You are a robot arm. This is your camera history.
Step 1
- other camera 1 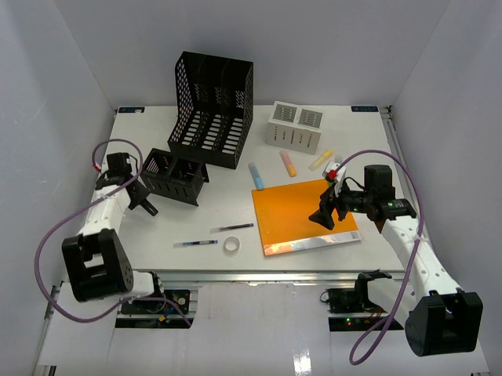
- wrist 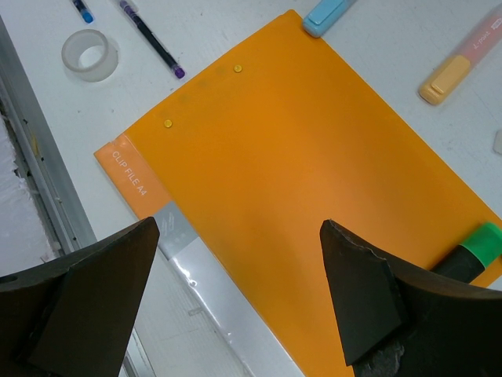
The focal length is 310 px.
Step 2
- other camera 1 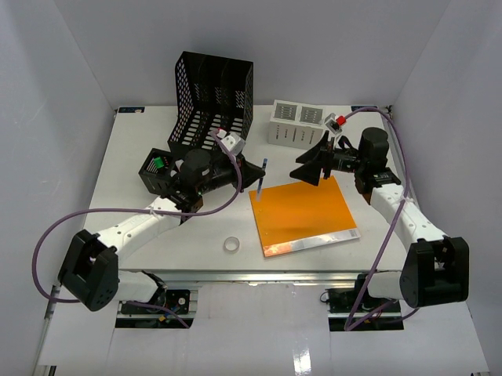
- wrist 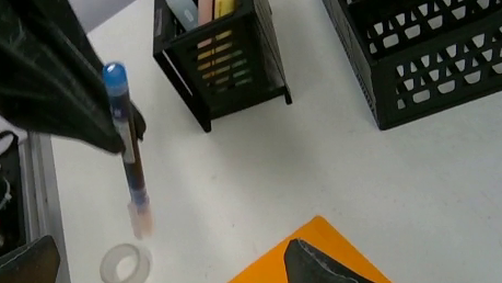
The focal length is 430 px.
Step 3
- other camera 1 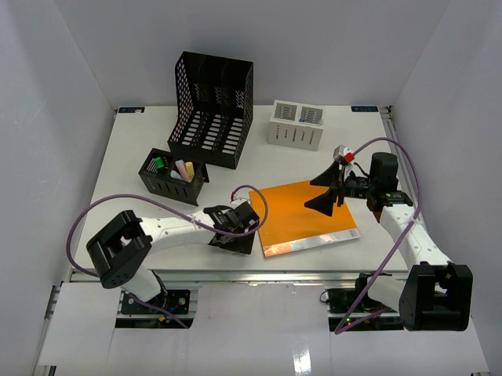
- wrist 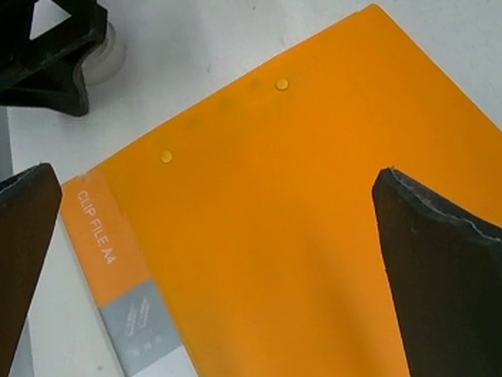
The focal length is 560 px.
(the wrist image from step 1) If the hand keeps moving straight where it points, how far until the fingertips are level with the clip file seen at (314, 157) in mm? approx. 124mm
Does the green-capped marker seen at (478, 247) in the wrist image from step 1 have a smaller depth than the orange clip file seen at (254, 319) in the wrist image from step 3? yes
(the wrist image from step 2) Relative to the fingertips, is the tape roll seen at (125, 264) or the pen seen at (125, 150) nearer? the pen
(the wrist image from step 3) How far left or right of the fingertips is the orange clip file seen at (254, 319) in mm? right 15mm
